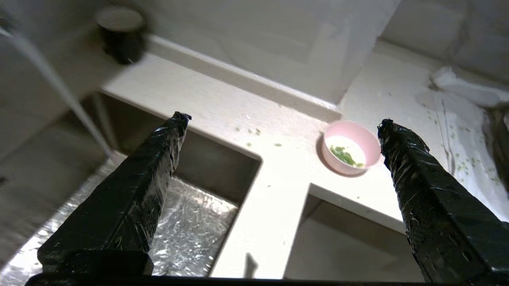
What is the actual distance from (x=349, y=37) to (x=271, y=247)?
39.0cm

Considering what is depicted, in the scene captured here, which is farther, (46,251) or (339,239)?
(339,239)

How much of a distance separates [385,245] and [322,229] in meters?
0.132

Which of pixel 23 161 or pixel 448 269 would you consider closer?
pixel 448 269

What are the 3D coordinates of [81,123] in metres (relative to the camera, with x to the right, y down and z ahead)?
(-0.365, -0.050, 0.533)

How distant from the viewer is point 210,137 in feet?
1.742

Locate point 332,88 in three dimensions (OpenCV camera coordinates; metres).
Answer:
(0.162, -0.125, 0.546)

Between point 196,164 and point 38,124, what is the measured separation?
0.999ft

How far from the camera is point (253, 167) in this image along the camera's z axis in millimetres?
539

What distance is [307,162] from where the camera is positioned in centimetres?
54.4

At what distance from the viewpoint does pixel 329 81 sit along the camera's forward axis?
538mm

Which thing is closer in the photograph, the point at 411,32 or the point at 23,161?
the point at 23,161

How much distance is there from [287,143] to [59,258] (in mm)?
516

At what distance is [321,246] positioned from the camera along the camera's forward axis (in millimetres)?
658

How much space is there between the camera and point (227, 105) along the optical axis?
0.596 meters

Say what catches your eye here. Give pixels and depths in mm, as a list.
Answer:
- bowl [350, 147]: 595 mm

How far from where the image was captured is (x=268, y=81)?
0.585m

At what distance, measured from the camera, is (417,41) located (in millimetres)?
799
